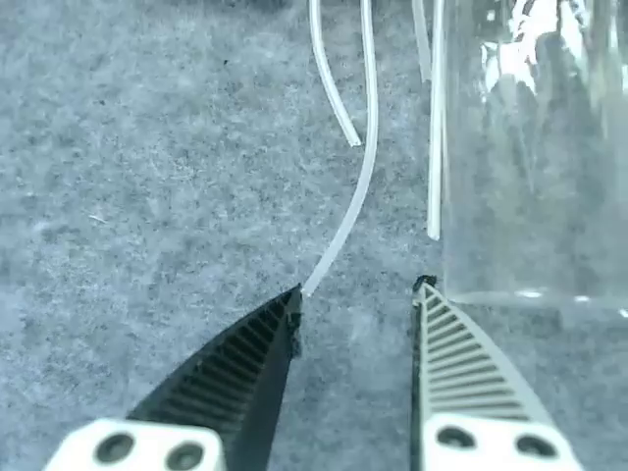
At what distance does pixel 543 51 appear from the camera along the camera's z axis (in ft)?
0.41

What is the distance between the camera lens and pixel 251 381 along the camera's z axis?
96 millimetres

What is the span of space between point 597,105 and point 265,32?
9.8 centimetres

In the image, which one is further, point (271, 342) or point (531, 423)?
point (271, 342)

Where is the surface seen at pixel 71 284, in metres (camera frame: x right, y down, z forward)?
(-0.076, 0.016, 0.140)

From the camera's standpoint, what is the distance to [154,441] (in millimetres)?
74

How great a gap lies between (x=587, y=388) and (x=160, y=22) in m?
0.17

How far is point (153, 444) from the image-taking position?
74 millimetres

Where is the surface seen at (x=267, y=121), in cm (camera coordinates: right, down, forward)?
(-1.4, -3.5, 13.7)

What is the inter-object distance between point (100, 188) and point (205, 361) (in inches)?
2.93

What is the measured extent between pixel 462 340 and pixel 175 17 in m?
0.13

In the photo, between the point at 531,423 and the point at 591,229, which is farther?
the point at 591,229

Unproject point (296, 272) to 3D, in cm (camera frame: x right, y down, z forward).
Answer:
(-0.5, 1.2, 13.4)

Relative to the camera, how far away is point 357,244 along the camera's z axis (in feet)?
0.44

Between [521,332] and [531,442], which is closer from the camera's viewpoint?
[531,442]

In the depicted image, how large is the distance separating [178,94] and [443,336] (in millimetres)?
106

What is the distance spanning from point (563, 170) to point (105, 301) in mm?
140

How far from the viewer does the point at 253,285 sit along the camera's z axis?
5.32 inches

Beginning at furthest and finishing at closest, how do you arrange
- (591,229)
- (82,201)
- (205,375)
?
(82,201) > (591,229) > (205,375)

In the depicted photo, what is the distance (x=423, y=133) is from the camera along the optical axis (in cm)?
13.3

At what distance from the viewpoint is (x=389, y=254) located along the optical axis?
0.13 m

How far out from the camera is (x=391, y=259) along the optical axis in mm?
132

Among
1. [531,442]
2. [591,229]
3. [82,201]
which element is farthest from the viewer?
[82,201]
